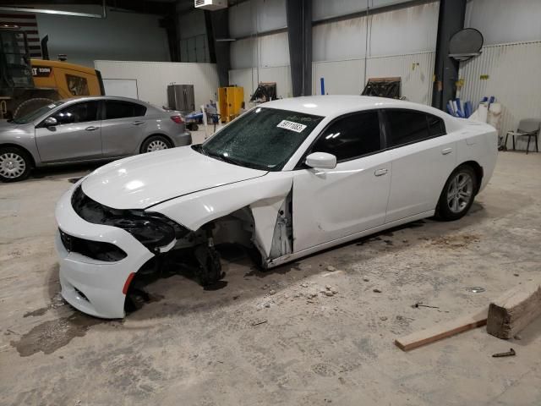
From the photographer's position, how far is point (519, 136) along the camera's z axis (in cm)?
961

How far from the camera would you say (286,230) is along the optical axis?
3.23 meters

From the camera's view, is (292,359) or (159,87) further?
(159,87)

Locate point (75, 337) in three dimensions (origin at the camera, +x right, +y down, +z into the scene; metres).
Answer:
(-1.26, 0.87, 2.62)

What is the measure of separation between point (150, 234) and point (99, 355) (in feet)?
2.55

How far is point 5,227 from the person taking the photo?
468cm

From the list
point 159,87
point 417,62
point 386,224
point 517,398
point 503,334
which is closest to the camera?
point 517,398

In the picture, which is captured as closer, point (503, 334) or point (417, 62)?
point (503, 334)

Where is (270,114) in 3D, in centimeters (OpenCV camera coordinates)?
(0, -85, 389)

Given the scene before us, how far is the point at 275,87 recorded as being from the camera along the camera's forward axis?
53.6ft

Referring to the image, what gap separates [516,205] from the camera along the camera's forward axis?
527 cm

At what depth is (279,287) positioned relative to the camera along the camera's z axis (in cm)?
321

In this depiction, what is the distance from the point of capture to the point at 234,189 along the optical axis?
2.90 m

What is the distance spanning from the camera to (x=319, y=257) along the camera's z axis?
146 inches

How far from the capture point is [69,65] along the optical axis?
1017 cm

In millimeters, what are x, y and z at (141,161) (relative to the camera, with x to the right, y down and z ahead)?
(-1147, -365, 3605)

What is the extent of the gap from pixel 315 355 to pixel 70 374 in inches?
55.2

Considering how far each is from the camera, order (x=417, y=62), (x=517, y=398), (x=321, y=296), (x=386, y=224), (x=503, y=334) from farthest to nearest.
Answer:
(x=417, y=62) > (x=386, y=224) > (x=321, y=296) > (x=503, y=334) > (x=517, y=398)

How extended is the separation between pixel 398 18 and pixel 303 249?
1068cm

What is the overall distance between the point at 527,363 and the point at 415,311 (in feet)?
2.37

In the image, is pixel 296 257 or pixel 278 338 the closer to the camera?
pixel 278 338

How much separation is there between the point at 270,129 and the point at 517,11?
8831mm

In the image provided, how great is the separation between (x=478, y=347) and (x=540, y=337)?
0.43m
